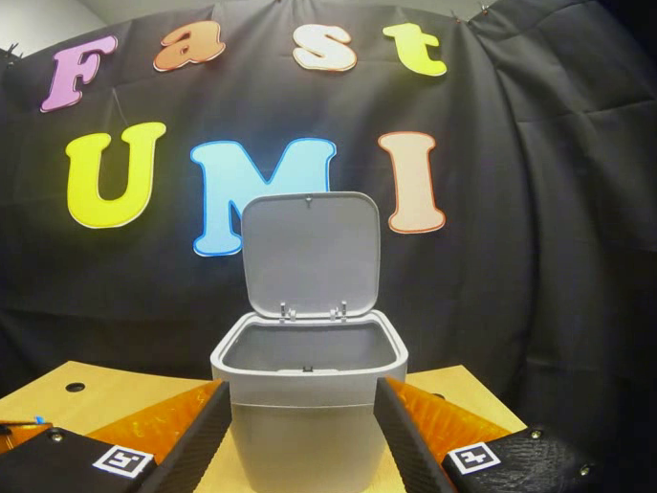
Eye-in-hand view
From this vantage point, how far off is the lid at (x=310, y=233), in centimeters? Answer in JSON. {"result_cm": 43}
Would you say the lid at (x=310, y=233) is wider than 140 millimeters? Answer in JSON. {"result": true}
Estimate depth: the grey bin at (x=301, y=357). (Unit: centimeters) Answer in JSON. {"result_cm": 46}
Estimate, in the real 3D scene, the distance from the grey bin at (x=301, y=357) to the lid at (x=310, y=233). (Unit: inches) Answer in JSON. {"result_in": 9}
